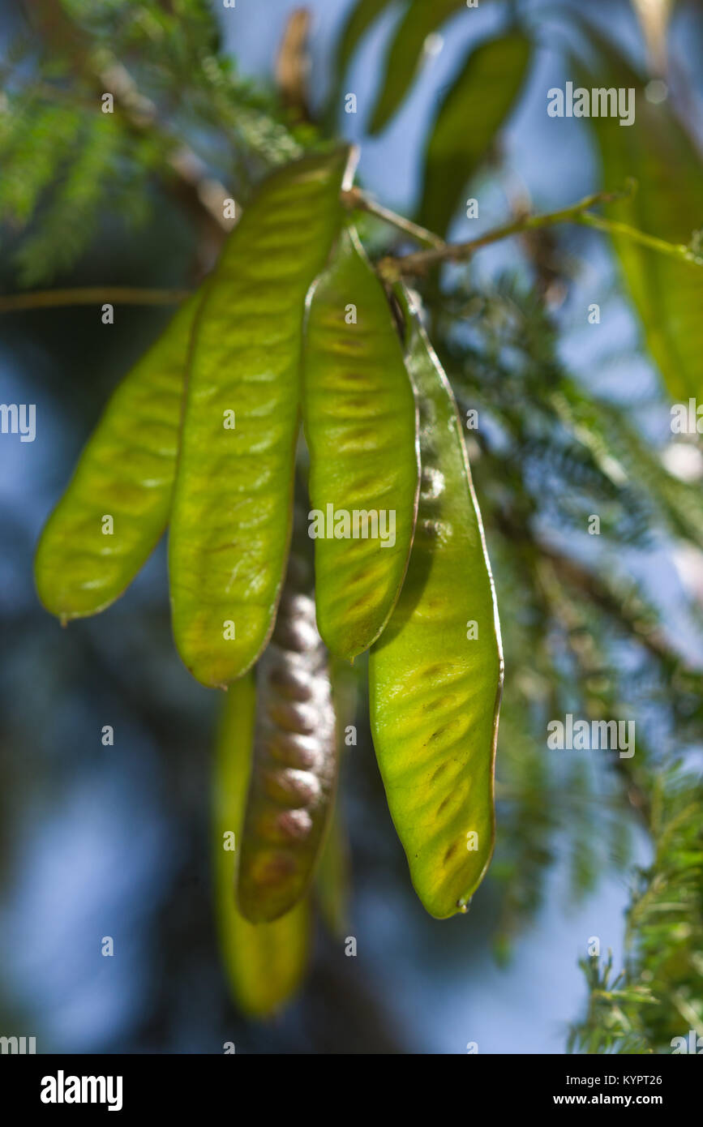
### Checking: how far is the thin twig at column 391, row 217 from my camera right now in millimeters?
303

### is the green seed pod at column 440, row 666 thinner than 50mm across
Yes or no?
yes

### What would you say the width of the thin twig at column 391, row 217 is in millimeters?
3

